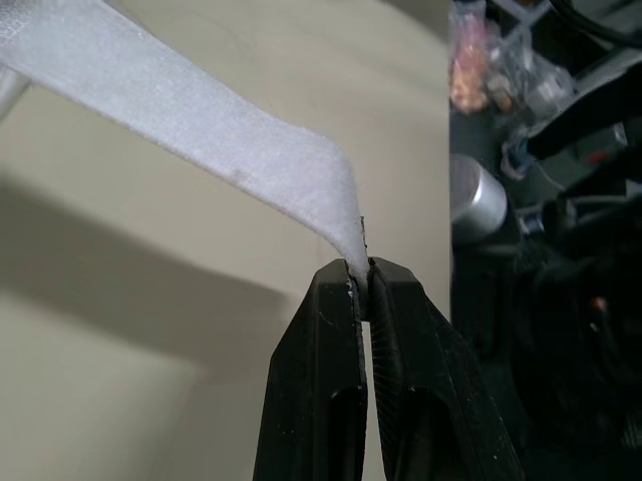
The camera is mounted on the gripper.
Seen from the camera, the spot at (262, 58) lies at a depth of 16 centimetres.
In camera coordinates, the spot at (310, 162) has a depth of 8 centimetres.
The distance between the camera and the spot at (279, 196) comes out to 8 centimetres.
In camera coordinates, the spot at (174, 226) has a depth of 12 centimetres.
